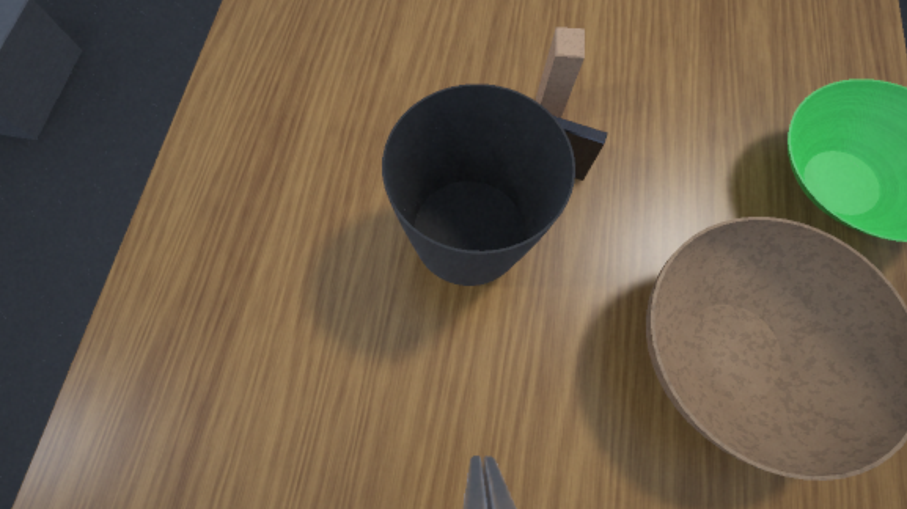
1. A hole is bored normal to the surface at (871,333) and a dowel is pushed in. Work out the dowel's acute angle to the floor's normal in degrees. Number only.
59
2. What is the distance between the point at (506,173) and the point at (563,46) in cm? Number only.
8
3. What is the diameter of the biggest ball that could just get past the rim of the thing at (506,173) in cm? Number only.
9
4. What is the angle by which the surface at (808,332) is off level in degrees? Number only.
38
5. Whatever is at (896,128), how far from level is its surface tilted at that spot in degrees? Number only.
45
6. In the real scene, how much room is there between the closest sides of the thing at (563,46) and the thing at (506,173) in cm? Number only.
5
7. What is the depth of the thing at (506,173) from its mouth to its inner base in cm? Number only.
8
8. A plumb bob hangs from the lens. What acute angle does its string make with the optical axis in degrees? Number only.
20
